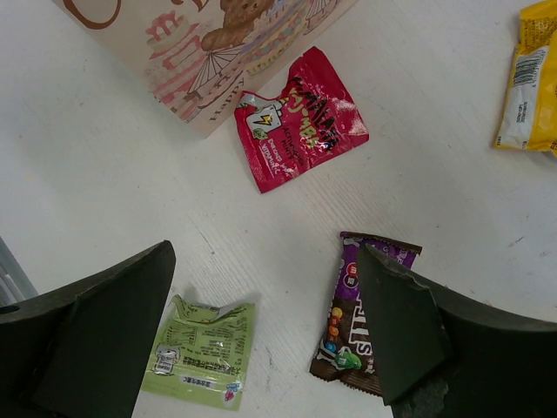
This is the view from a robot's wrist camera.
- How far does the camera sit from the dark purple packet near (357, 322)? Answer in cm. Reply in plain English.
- Relative to the camera, the dark purple packet near (357, 322) sits at a depth of 26.8 cm.
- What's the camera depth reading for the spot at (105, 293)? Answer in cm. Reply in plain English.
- The distance from the camera to the spot at (105, 293) is 9.2 cm.
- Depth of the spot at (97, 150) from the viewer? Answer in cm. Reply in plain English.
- Seen from the camera, the spot at (97, 150) lies at a depth of 30.9 cm.
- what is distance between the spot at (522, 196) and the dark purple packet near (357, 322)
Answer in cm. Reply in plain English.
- The spot at (522, 196) and the dark purple packet near (357, 322) are 17.5 cm apart.
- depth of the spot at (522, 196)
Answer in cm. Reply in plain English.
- In this image, the depth of the spot at (522, 196) is roughly 28.2 cm.
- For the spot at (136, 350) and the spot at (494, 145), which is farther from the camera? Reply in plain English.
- Measured from the camera, the farther of the spot at (136, 350) and the spot at (494, 145) is the spot at (494, 145).
